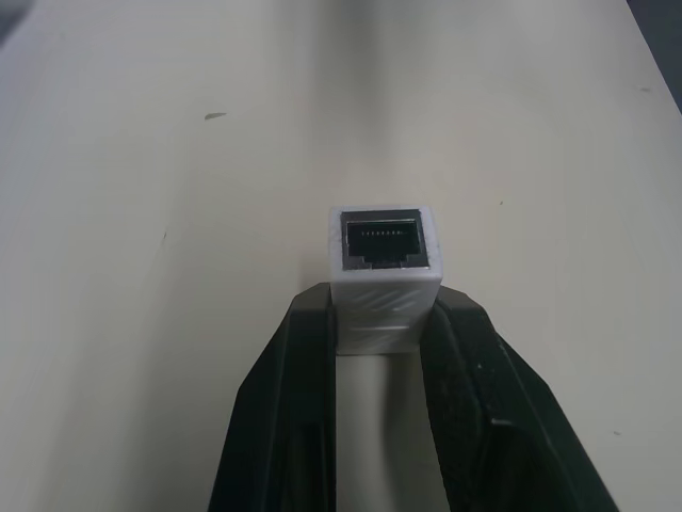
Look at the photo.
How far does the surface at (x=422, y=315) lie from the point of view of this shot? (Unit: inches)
3 in
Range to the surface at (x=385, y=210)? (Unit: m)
0.08 m
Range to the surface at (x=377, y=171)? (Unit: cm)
13 cm
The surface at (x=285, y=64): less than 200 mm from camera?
yes
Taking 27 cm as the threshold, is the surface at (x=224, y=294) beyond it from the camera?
no
